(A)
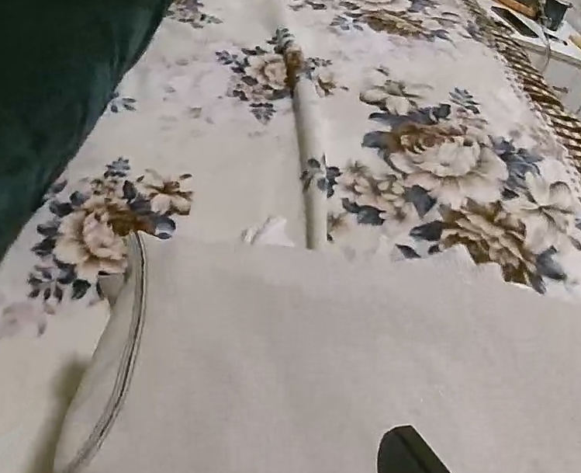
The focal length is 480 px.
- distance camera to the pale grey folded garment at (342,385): 209 millimeters
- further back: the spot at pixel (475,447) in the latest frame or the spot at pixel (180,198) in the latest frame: the spot at pixel (180,198) in the latest frame
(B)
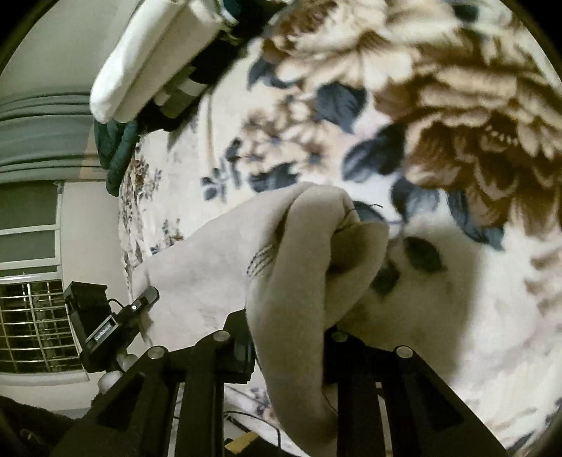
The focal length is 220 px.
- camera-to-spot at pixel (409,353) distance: 65 millimeters
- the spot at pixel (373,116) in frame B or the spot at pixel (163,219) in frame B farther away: the spot at pixel (163,219) in frame B
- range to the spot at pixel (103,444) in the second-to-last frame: 170 millimeters
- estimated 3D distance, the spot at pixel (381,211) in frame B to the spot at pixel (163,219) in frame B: 429 millimeters
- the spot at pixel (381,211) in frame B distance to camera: 122 millimeters
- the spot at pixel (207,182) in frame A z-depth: 551 millimeters
